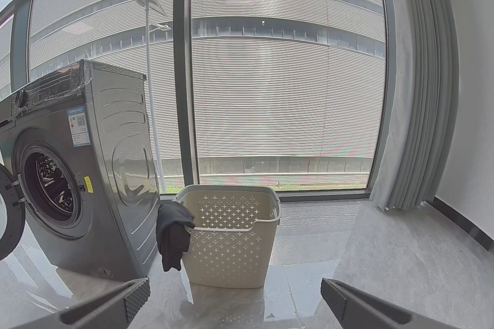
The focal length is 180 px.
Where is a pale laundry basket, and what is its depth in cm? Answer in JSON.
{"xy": [235, 219], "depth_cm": 81.5}
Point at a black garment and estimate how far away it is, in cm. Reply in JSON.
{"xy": [174, 217], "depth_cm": 52.8}
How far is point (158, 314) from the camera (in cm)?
57.1
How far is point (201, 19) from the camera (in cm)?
86.4
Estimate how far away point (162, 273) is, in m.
0.756
